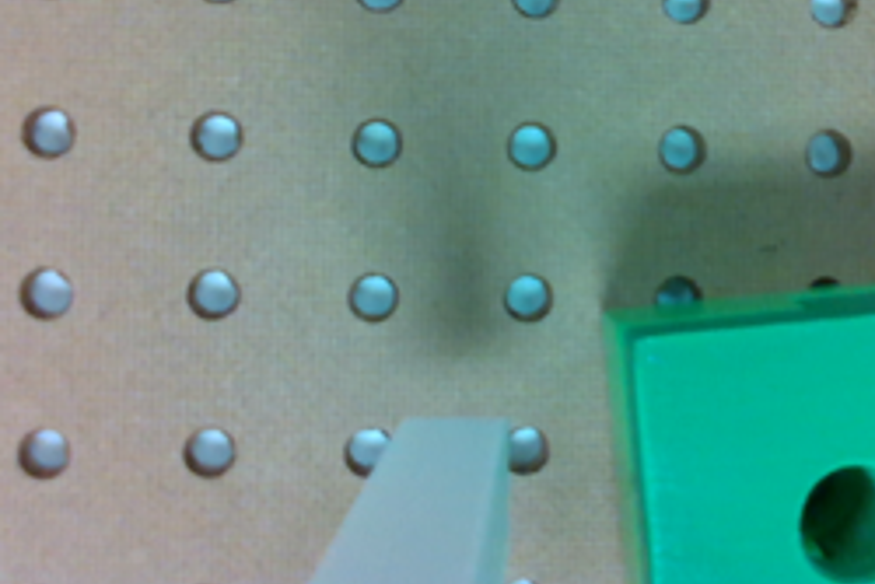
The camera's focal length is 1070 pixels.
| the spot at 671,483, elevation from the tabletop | 3.1 centimetres. |
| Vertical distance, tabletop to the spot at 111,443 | 0.0 centimetres. |
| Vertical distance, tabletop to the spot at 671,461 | 3.1 centimetres. |
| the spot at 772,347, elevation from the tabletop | 3.1 centimetres. |
